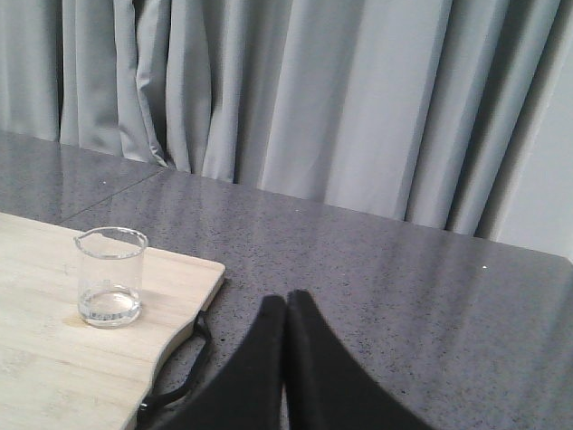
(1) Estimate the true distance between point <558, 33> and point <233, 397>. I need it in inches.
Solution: 28.4 in
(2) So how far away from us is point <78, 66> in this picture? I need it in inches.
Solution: 28.9 in
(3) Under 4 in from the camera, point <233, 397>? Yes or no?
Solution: yes
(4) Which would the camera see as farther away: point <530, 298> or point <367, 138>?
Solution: point <367, 138>
